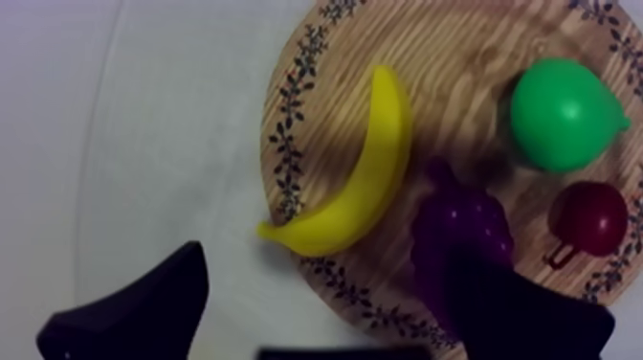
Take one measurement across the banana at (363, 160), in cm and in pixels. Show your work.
Real span ≈ 13.9 cm
Opposite edges: (296, 253), (408, 99)
Span in pixels = √((408 − 296)² + (253 − 99)²) = 190 px
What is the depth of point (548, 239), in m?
0.241
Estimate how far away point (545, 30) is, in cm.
21.7
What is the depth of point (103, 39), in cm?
34.7
